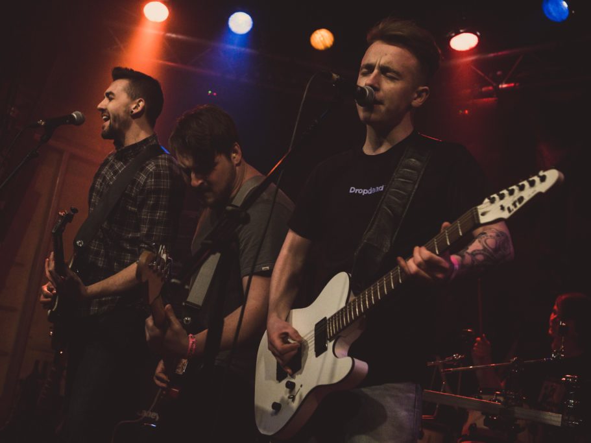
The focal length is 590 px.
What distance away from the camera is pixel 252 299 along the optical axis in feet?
9.73

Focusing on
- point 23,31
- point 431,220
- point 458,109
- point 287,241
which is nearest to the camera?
point 431,220

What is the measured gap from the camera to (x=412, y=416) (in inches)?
84.5

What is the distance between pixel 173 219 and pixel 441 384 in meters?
5.26

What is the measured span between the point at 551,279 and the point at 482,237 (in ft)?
17.3

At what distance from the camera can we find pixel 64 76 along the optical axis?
7.14 m

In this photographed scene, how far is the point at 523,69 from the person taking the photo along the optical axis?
6490mm

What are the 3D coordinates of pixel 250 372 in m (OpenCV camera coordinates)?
(-0.22, 0.76, 2.93)

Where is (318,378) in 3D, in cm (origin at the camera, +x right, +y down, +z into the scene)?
(9, 59, 222)

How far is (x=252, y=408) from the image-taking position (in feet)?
9.51

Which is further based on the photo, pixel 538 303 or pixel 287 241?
pixel 538 303

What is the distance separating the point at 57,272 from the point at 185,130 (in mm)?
1075

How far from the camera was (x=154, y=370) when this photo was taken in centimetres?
344

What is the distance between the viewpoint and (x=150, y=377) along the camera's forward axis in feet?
11.2

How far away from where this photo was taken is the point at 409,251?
2.32 m

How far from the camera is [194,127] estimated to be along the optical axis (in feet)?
11.2

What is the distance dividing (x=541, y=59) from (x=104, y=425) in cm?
566

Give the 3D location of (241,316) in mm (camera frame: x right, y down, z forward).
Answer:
(-191, 336, 2081)

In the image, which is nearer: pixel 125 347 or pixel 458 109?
pixel 125 347

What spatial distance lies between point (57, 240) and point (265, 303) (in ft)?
4.33

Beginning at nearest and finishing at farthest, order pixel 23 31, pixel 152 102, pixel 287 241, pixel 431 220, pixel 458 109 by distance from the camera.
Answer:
pixel 431 220 < pixel 287 241 < pixel 152 102 < pixel 23 31 < pixel 458 109

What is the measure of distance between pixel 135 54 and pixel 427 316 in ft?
19.8

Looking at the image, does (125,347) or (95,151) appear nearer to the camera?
(125,347)
